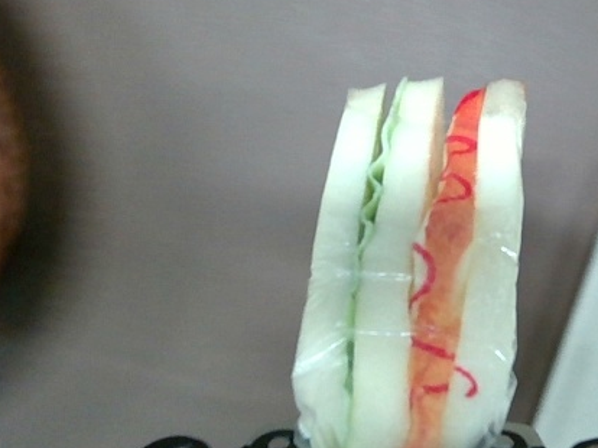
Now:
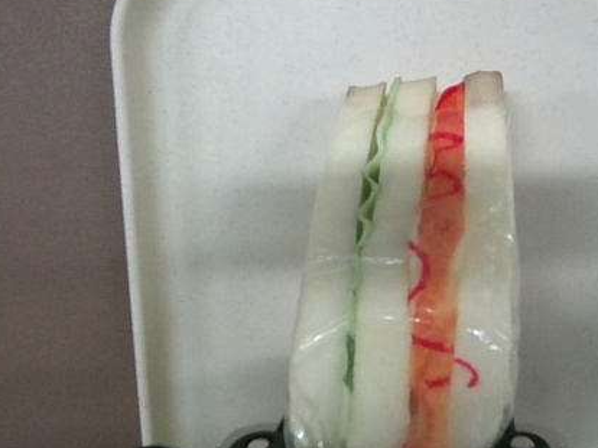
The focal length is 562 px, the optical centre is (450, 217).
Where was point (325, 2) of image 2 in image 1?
out of view
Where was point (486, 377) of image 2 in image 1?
moved
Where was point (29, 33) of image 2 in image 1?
[553, 162]
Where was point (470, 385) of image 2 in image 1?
moved
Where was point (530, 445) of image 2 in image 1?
on the gripper
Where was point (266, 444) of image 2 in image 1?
on the gripper
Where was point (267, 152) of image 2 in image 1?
out of view
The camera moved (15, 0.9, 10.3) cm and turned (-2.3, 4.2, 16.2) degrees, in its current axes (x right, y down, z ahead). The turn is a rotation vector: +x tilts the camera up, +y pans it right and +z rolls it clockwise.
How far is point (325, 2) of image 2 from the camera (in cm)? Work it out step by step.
Same point in image 1: out of view, so can't triangulate
Depth by eye ≈ 17.8 cm
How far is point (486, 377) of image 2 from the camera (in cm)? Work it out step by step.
Same point in image 1: it moved, so can't triangulate
Depth by eye ≈ 11.0 cm
